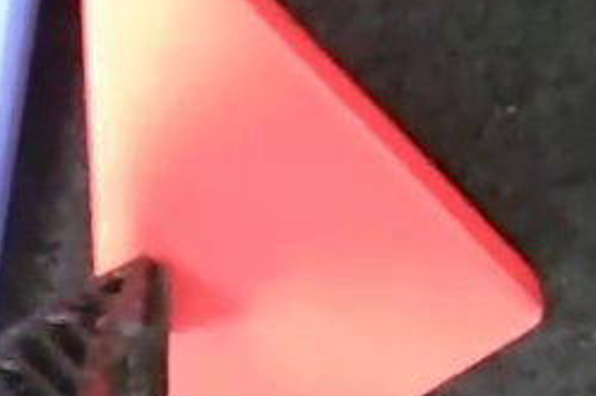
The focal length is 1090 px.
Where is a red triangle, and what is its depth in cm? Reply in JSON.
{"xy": [342, 282], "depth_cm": 11.9}
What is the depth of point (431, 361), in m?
0.123
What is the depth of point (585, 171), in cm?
11.5
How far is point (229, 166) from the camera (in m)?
0.113
